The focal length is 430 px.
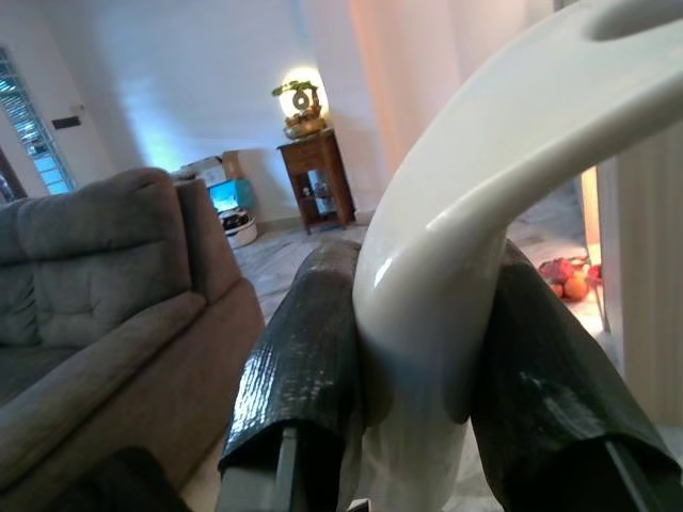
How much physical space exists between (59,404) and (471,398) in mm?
1065

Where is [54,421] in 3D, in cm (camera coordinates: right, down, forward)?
(-57.9, 35.0, 87.0)

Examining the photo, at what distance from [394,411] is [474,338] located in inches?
0.78

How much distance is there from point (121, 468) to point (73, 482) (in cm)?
8.8

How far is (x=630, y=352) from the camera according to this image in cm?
97.5

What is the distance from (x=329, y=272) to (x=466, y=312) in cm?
2.4

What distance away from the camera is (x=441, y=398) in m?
0.068

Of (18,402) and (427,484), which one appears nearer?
(427,484)

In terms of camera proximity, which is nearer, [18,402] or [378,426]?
[378,426]

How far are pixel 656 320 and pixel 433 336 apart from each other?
1.098 m

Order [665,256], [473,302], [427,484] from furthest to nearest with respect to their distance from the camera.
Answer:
[665,256]
[427,484]
[473,302]

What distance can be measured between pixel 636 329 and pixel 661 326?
0.044 metres

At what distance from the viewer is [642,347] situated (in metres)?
0.959

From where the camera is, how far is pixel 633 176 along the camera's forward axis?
842mm

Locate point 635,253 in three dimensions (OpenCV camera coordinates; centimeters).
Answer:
(60.6, 1.0, 89.0)

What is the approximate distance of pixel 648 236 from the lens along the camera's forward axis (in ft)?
2.854

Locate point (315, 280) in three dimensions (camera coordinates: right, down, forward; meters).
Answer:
(-0.004, 0.005, 0.071)

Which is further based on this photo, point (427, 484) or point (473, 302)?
point (427, 484)

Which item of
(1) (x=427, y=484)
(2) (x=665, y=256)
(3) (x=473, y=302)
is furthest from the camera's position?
(2) (x=665, y=256)

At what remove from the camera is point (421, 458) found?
3.16 inches

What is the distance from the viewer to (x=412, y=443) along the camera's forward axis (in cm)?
7.7

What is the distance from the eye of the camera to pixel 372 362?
65 mm

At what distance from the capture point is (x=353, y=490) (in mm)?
71
